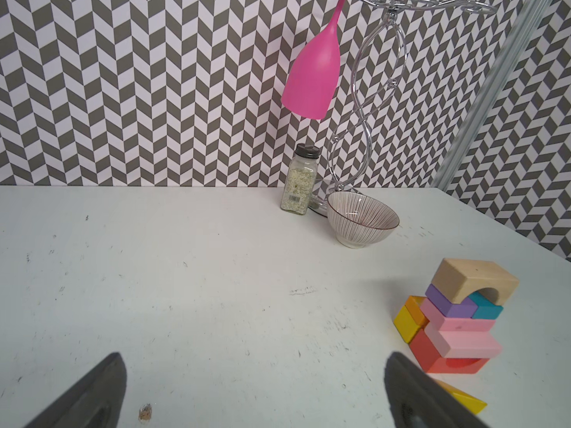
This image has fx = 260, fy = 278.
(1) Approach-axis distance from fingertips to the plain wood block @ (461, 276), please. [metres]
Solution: 0.130 m
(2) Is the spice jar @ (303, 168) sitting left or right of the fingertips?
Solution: right
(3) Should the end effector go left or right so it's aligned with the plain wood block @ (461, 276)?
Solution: right
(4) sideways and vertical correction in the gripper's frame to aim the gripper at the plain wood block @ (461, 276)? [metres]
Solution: 0.196 m to the right, then 0.065 m down
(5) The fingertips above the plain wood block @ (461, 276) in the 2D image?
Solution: no
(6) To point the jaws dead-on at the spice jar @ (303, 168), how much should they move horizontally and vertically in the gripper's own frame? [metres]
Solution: 0.098 m to the right, then 0.045 m down
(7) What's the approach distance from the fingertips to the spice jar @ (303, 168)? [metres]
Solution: 0.385 m
